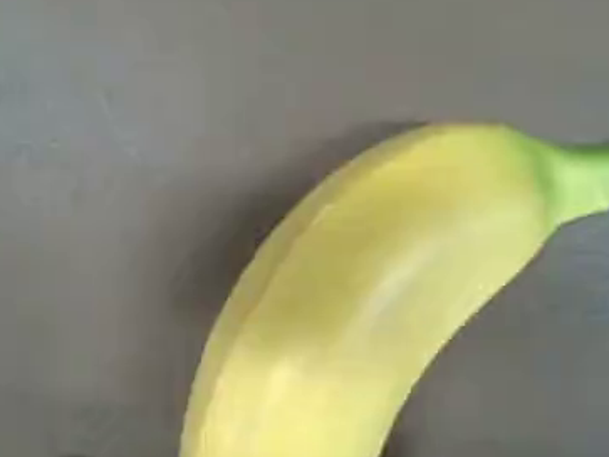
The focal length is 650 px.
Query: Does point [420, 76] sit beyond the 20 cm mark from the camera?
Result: no
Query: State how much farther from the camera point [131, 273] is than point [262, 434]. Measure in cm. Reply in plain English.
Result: It's 3.0 cm farther away.
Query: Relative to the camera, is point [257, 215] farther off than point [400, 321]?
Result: yes
